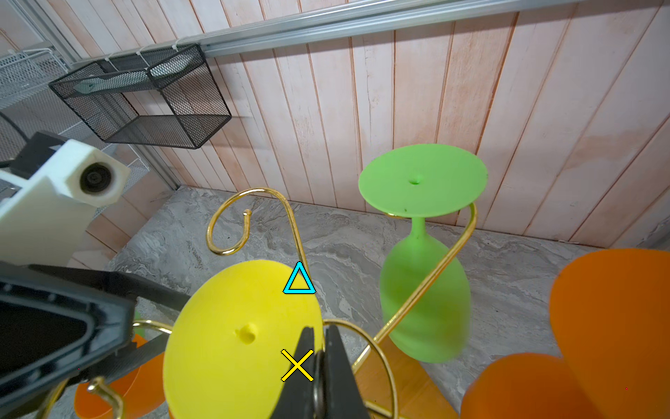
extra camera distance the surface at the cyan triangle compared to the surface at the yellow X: 5.1 centimetres
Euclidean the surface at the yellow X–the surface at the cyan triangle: 5.2 centimetres
